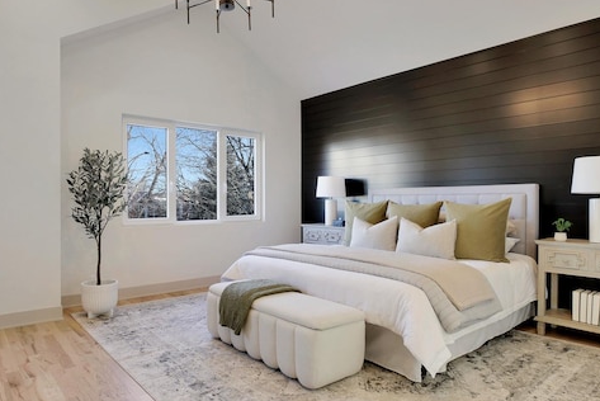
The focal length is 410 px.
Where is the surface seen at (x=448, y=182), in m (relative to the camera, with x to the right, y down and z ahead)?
(1.62, -0.21, 4.69)

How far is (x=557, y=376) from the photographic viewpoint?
2.80 metres

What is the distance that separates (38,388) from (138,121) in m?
3.19

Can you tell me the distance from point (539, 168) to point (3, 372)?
4.66 meters

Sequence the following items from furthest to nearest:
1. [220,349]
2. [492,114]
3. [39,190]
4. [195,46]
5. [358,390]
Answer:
[195,46]
[492,114]
[39,190]
[220,349]
[358,390]

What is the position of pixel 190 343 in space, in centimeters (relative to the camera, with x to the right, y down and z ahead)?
(-86, 112, 322)

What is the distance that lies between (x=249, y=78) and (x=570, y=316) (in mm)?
4526

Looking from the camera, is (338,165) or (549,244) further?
(338,165)

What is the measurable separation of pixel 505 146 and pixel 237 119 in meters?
3.25

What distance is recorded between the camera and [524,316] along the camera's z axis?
3743mm

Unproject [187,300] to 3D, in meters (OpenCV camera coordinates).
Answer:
(-1.25, 1.10, 4.52)

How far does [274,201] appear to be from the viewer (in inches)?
240

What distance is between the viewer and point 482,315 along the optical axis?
298 centimetres

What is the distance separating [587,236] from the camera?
3.77m

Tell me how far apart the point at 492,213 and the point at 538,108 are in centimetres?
121

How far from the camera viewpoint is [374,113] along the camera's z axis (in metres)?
5.43

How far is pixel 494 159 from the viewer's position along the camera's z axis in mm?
4344

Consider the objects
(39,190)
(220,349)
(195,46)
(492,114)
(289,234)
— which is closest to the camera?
(220,349)

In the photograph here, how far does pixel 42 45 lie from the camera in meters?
3.69

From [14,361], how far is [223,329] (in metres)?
1.48

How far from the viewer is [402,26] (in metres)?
4.41

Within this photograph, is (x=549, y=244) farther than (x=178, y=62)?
No

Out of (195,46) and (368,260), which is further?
(195,46)
